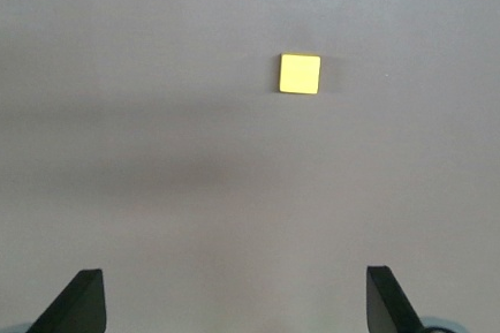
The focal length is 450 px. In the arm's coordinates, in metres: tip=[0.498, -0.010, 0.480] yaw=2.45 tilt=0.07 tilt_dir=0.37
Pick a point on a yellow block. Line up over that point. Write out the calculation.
Yellow block: pixel (300, 68)
Spot straight below the gripper: (265, 95)
Offset right in the image ≈ 0.047 m
Offset up in the image ≈ 0.042 m
Image right, in the arm's axes = (cos(yaw), sin(yaw)) = (cos(2.45), sin(2.45)) = (-0.770, 0.638)
Image up, in the arm's axes = (-sin(yaw), cos(yaw)) = (-0.638, -0.770)
Move = offset right · image right + offset up · image up = 0.047 · (-0.770, 0.638) + 0.042 · (-0.638, -0.770) = (-0.063, -0.002) m
Target = tip + move = (0.498, -0.010) + (-0.063, -0.002) = (0.435, -0.012) m
Length of the move = √((-0.063)² + (-0.002)²) = 0.063 m
Lined up before moving (within 0.02 m)? 0.063 ≥ 0.02, so no
